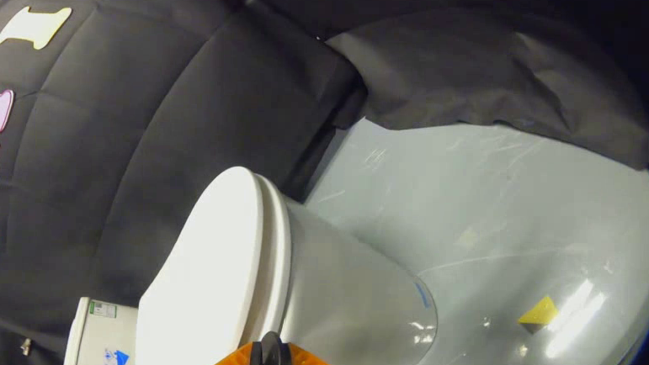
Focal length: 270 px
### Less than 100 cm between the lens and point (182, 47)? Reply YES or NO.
YES.

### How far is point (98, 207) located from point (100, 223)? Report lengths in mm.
70

